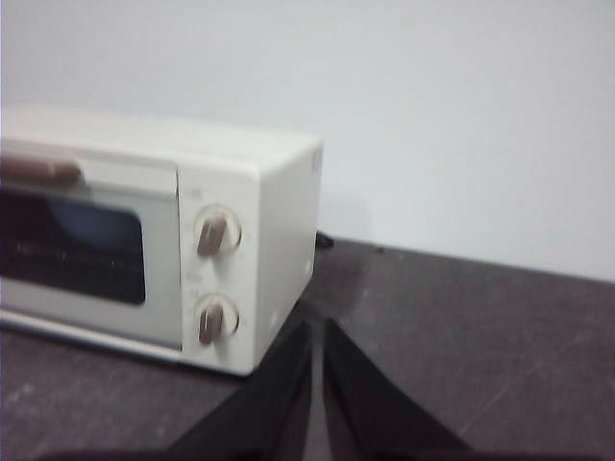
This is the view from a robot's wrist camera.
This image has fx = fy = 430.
The camera sees point 95,249 at a depth of 364 mm.
The range from the camera to point 256,294 is 333 mm.
The z-distance from the camera to point 145,15 is 676 mm.
Of point 345,28 and point 10,268, the lower depth value goes to point 10,268.
The real-world distance between point 95,249 and point 345,28 is approximately 470 mm.
From the lens, point 243,111 is about 703 mm away.
